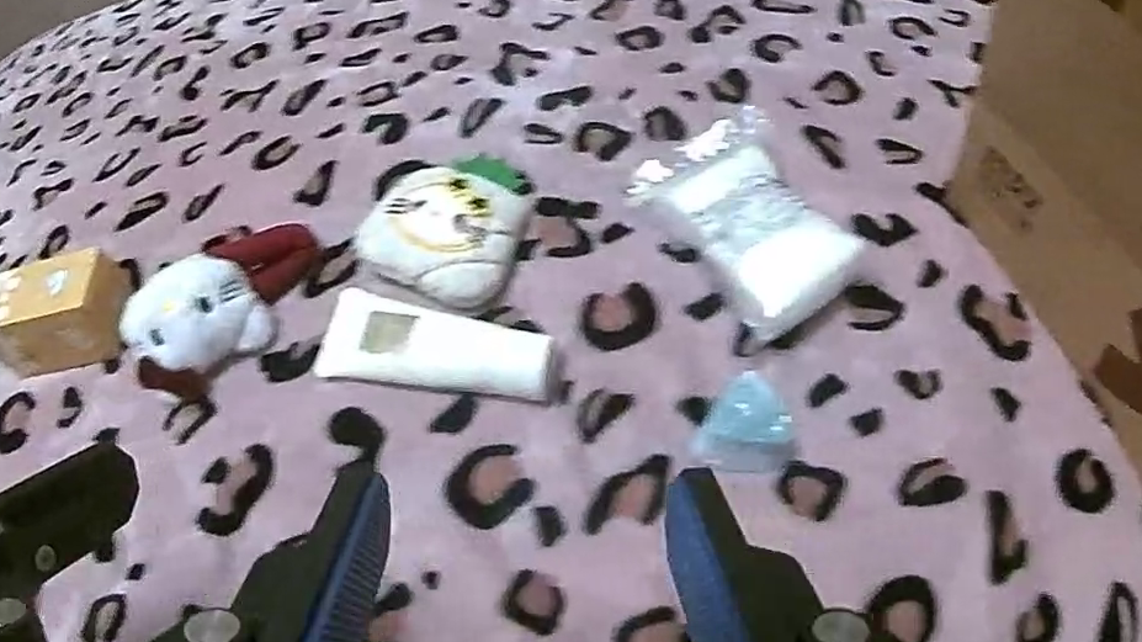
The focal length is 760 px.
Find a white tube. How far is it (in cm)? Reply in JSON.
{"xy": [377, 340], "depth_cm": 33.3}
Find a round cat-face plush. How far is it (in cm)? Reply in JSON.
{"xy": [200, 312], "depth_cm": 33.8}
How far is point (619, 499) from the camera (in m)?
0.285
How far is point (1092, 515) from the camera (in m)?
0.232
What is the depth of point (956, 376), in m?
0.287
